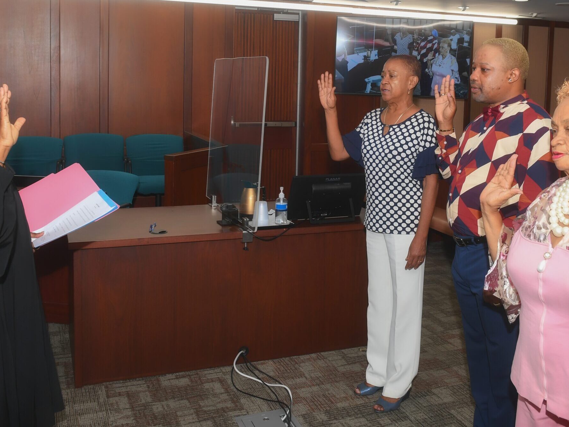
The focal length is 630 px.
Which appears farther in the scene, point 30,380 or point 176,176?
point 176,176

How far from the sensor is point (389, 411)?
3140 millimetres

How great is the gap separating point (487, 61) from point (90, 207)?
170 centimetres

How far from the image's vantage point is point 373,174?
3009 mm

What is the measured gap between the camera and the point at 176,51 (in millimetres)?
7598

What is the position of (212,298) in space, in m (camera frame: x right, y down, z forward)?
(-0.40, 0.48, 3.55)

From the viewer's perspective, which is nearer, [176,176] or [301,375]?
[301,375]

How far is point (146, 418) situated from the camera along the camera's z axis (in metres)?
3.05

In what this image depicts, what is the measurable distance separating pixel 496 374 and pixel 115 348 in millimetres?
1972

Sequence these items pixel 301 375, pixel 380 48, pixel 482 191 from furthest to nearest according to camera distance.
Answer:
pixel 380 48 > pixel 301 375 > pixel 482 191

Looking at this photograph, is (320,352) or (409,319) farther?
(320,352)

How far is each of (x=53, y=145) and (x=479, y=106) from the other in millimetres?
5887

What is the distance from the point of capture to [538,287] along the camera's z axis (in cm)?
156

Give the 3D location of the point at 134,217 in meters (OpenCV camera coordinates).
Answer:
(-0.91, 0.02, 3.87)

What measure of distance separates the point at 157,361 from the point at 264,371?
589 millimetres

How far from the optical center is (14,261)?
7.23ft

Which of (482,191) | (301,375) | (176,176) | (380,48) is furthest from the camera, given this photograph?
(380,48)

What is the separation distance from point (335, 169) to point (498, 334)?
554cm

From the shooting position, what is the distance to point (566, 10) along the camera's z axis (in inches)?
325

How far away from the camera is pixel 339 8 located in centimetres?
466

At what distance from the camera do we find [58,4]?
7065mm

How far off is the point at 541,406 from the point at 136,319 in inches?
90.7

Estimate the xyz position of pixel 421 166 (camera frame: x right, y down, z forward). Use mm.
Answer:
(621, -211, 2848)
